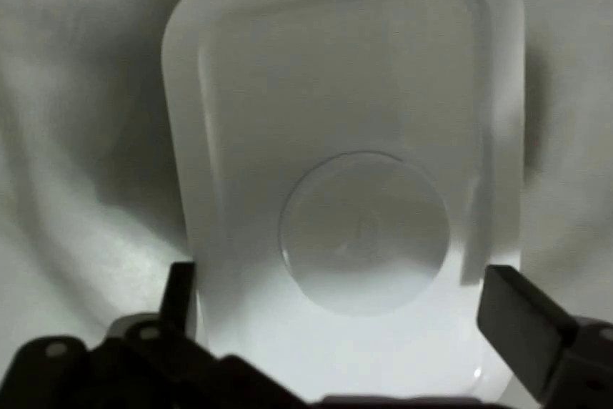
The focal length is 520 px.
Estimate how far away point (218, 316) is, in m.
0.182
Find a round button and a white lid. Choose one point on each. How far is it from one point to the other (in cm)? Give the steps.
Round button: pixel (363, 224), depth ≈ 17.9 cm
White lid: pixel (344, 65), depth ≈ 16.9 cm
Difference across the image ≈ 5.2 cm
Depth difference = 17.9 - 16.9 = 1.0 cm
Total distance = √(difference across the image² + depth difference²) = √(5.2² + 1.0²) = 5.3 cm
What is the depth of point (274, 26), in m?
0.165
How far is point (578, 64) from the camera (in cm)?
19.0
